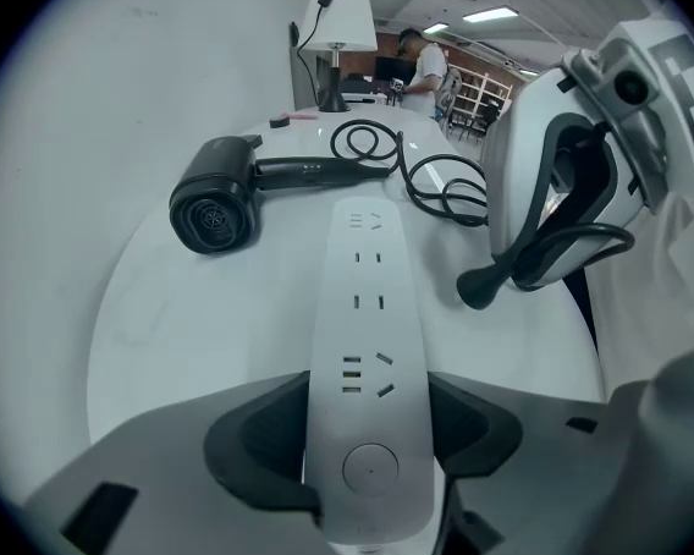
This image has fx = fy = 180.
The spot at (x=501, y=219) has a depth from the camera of 0.066m.
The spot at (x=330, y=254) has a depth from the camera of 0.110m.
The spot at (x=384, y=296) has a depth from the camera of 0.097m.
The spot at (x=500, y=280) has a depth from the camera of 0.078m.
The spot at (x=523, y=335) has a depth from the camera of 0.107m.
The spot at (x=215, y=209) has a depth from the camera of 0.114m.
